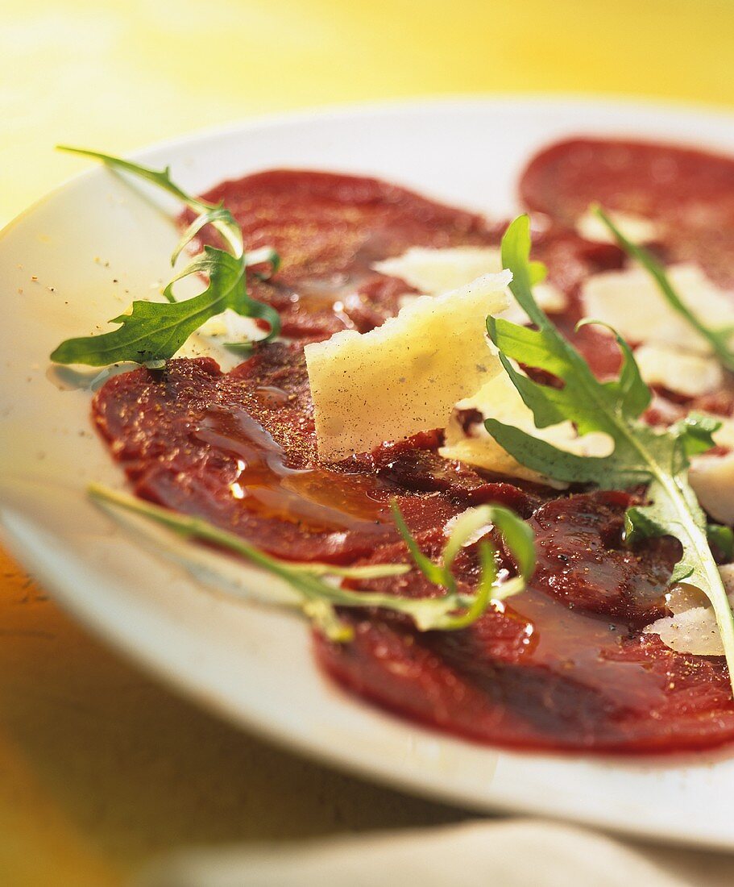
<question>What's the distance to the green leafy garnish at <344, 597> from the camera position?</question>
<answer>26.8 centimeters</answer>
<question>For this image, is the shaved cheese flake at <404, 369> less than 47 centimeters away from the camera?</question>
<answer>yes</answer>
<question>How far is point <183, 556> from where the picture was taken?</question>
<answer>27.4 centimeters</answer>
